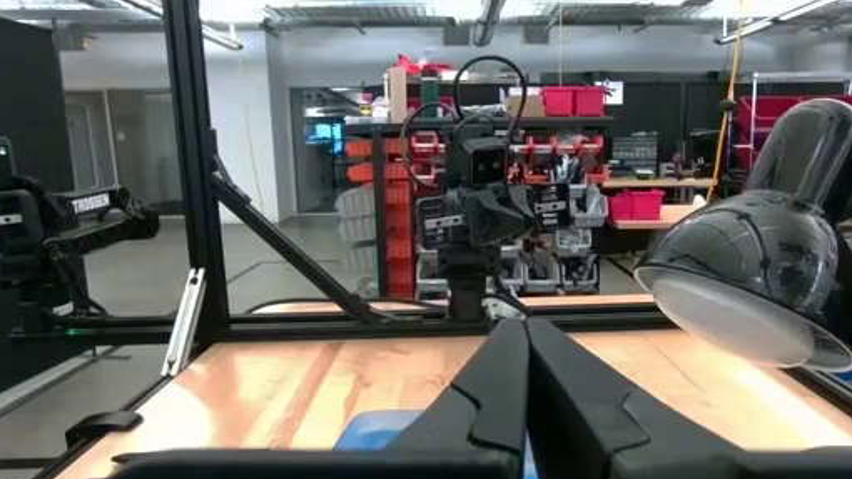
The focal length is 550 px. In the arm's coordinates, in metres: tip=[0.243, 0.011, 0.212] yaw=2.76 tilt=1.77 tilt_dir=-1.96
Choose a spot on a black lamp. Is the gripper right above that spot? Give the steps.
Black lamp: at (750, 271)
Spot straight below the gripper: below the picture
Gap right in the picture ≈ 0.136 m
Gap up in the picture ≈ 0.173 m
Picture right, in the arm's axes = (cos(yaw), sin(yaw)) = (cos(2.76), sin(2.76)) = (-0.928, 0.372)
Picture up, in the arm's axes = (-sin(yaw), cos(yaw)) = (-0.372, -0.928)
Move = gap right * picture right + gap up * picture up = 0.136 * (-0.928, 0.372) + 0.173 * (-0.372, -0.928) = (-0.191, -0.110) m
New position = tip + move = (0.243, 0.011) + (-0.191, -0.110) = (0.052, -0.099) m
Length of the move = sqrt((-0.191)^2 + (-0.110)^2) = 0.220 m
Lined up (within 0.02 m)? 0.220 >= 0.02, so no
